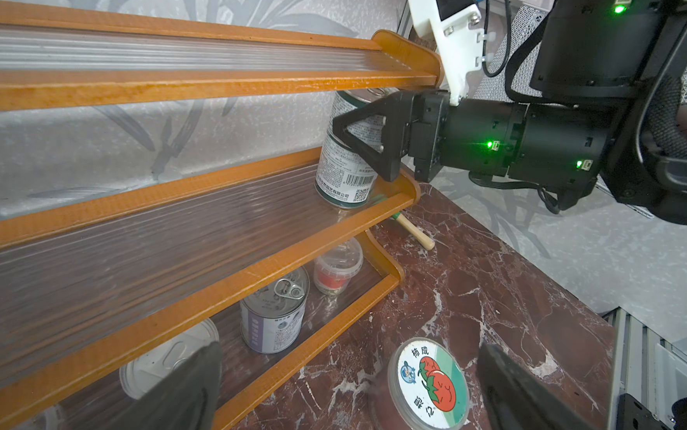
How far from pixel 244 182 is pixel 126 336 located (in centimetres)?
16.8

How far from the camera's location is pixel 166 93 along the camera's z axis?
129mm

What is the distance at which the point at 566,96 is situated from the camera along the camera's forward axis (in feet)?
0.553

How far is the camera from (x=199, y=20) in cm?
40.9

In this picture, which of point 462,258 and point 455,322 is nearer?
point 455,322

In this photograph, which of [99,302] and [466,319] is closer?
[99,302]

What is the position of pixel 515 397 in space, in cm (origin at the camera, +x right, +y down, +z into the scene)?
(4.8, 4.7, 7.3)

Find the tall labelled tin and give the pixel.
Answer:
[344,176]

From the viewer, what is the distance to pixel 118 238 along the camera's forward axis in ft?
0.718

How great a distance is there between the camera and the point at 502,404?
0.080m

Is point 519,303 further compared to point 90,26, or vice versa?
point 519,303

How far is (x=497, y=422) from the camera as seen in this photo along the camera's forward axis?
0.272 feet

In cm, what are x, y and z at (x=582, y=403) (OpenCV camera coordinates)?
(35.4, 26.2, 38.7)

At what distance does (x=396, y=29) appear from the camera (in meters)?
0.687

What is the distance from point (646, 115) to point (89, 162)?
64.0cm

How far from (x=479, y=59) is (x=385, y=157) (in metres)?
0.110

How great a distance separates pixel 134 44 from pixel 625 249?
0.800 meters

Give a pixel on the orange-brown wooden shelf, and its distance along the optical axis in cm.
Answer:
(201,85), 13.8 cm

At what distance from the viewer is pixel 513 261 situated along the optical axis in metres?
0.575
